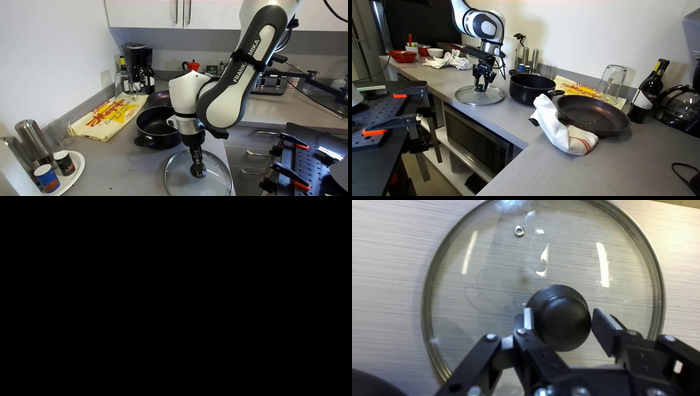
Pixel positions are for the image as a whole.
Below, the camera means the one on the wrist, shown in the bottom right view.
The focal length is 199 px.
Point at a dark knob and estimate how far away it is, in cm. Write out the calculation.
Location: (562, 325)
Edge pixels: (549, 285), (573, 349)
Apparent span = √((573 - 549)² + (349 - 285)²) = 68 px
Physical span ≈ 5.9 cm
Distance = focal length × physical span / apparent span = 199 × 5.9 / 68 = 17.3 cm
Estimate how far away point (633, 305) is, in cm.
21.8
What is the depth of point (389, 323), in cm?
19.2
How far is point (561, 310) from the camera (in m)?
0.160
